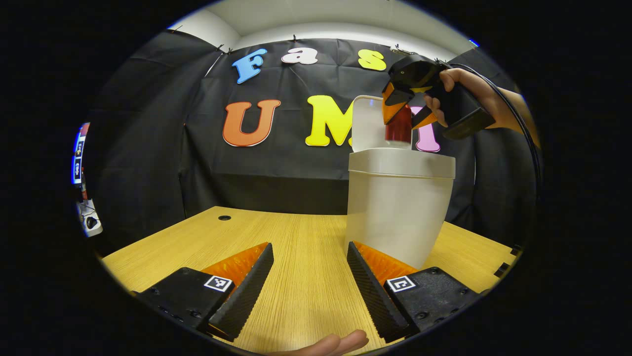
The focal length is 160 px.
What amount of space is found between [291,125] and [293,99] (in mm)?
161

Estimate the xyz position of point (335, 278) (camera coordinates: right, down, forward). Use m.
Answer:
(0.041, 0.203, 0.239)

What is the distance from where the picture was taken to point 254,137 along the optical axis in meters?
0.654

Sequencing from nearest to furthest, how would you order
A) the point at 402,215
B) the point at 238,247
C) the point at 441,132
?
the point at 402,215 < the point at 238,247 < the point at 441,132

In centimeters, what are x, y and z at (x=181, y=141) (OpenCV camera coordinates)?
(-70.1, -23.8, 59.3)

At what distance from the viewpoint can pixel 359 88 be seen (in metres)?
0.659

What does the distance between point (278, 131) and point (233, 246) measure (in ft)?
1.809

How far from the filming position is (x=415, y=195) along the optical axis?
195 millimetres

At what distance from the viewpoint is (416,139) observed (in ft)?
2.165

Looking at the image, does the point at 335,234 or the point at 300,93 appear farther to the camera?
the point at 300,93

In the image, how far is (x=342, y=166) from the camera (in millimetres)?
664

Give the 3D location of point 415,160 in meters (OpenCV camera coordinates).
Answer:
(0.140, -0.032, 0.184)

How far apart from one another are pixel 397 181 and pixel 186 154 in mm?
902

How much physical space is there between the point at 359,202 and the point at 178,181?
864 mm

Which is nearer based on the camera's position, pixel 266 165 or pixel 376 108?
pixel 376 108

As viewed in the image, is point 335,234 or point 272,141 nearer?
point 335,234

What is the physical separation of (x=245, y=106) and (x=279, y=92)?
184 millimetres

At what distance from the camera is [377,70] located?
65.0 centimetres

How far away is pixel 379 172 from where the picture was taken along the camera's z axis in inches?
8.10

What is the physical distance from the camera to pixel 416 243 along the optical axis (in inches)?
8.25

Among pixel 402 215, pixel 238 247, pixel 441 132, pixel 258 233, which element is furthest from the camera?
pixel 441 132

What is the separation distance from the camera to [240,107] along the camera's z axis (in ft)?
2.108

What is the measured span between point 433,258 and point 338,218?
0.385 m
